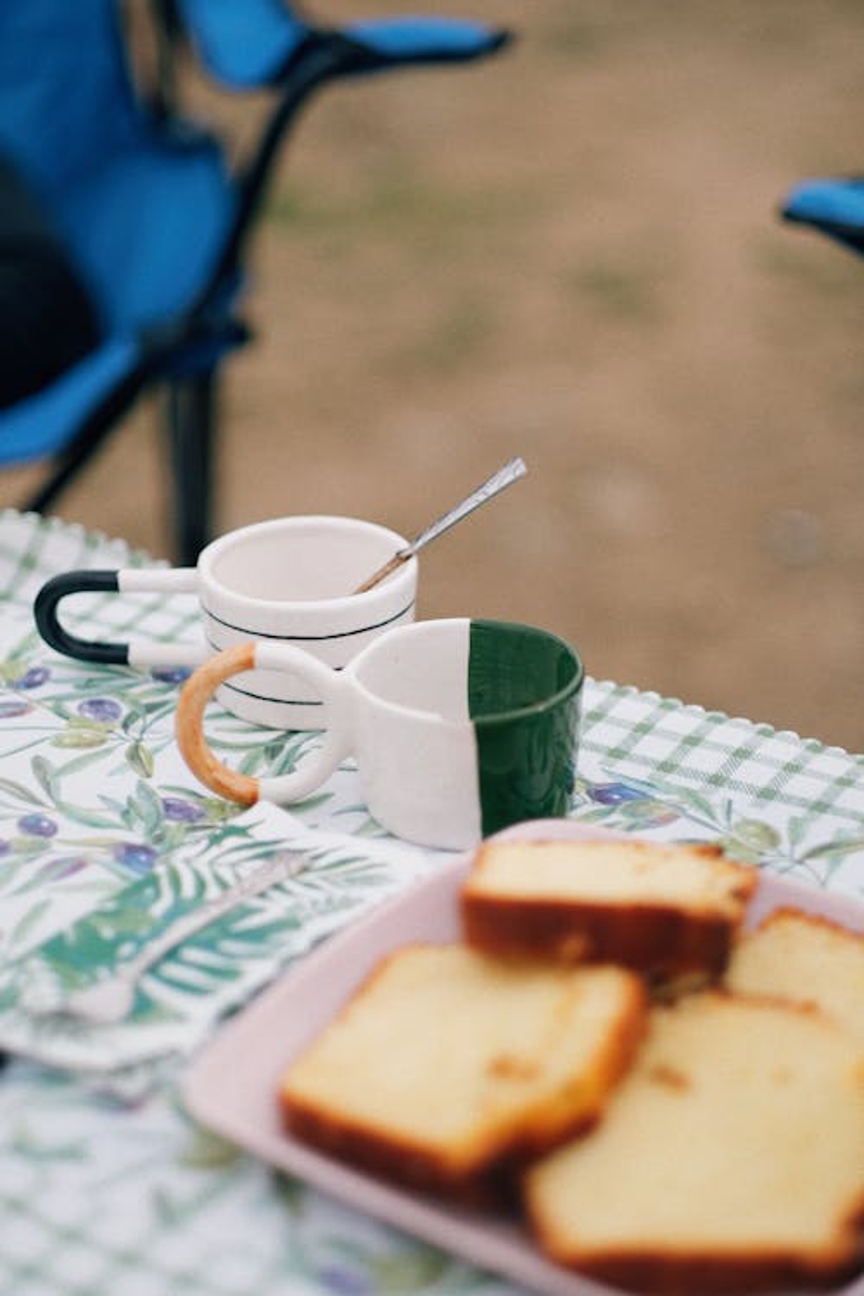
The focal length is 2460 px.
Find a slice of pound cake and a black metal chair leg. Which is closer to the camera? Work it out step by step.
Slice of pound cake: at (463, 1065), depth ≈ 69.2 cm
Black metal chair leg: at (192, 460), depth ≈ 171.4 cm
Compare the depths: 69.2 < 171.4
Answer: slice of pound cake
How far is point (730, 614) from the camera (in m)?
1.969
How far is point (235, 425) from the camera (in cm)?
237.1
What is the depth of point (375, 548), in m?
0.953
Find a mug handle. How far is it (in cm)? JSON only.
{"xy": [263, 662], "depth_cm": 84.9}
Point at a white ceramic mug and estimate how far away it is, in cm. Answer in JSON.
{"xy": [422, 728], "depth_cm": 81.2}
